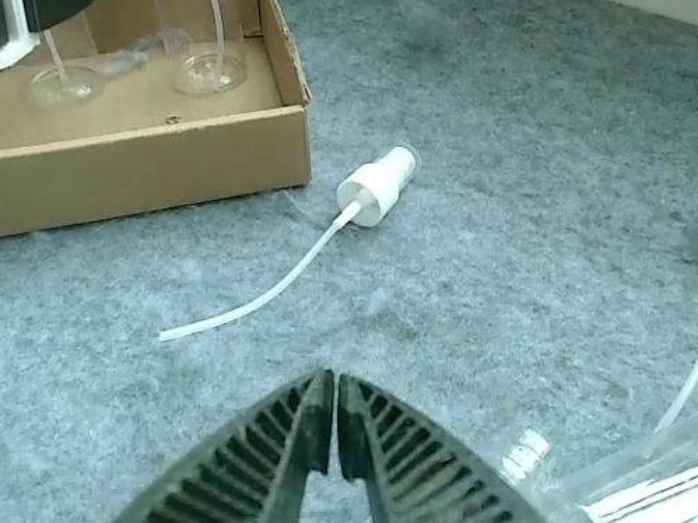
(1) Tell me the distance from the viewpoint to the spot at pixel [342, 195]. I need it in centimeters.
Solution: Its depth is about 27 centimeters.
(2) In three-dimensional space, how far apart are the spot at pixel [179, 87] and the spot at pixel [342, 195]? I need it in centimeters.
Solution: Just about 13 centimeters.
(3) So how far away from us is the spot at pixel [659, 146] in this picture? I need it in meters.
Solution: It's roughly 0.31 meters from the lens.
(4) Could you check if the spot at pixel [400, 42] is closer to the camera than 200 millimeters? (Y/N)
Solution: N
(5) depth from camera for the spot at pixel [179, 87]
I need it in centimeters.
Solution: Estimated at 34 centimeters.
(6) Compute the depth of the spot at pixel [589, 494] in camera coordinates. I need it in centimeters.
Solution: About 19 centimeters from the camera.
